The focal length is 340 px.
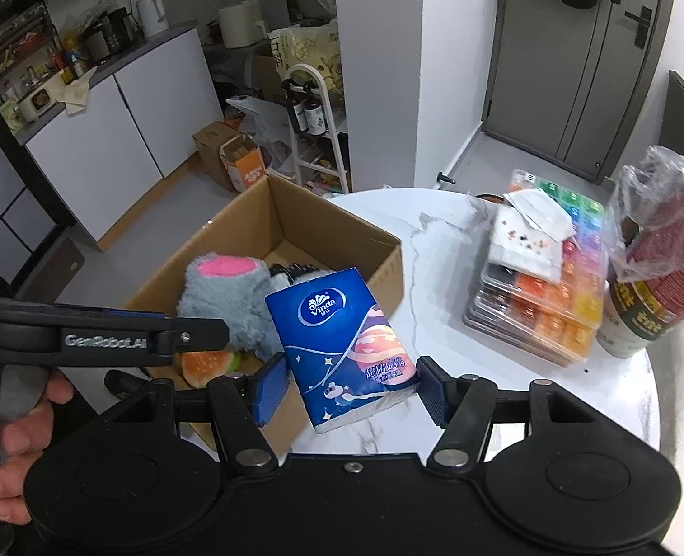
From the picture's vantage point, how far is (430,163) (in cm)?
112.4

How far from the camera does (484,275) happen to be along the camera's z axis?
0.283 metres

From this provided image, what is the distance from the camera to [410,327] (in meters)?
0.323

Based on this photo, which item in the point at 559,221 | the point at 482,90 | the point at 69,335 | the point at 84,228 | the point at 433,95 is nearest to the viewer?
the point at 69,335

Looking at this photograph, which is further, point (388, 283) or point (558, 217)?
point (558, 217)

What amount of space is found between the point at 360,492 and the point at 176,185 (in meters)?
1.866

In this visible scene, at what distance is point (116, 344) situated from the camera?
0.106 metres

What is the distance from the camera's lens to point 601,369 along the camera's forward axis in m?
0.269

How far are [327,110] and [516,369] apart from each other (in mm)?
944

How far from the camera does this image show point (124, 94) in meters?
1.090

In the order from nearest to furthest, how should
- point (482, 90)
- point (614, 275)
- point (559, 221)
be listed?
point (614, 275)
point (559, 221)
point (482, 90)

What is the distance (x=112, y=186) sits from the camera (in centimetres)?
127.7

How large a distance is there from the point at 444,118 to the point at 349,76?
1.284ft

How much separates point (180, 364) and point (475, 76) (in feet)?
4.796

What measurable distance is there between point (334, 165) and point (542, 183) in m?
0.954

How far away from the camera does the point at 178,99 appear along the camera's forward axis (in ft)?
4.399

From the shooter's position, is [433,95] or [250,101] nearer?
[433,95]

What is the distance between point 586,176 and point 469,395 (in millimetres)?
1905

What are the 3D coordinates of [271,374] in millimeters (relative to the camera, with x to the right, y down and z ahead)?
(-25, 35, 116)

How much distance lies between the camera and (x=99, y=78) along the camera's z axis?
0.951m

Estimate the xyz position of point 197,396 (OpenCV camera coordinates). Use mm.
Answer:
(-43, 35, 88)

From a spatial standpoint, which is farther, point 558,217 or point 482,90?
point 482,90

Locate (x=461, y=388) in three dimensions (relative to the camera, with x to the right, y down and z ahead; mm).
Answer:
(36, 34, 94)
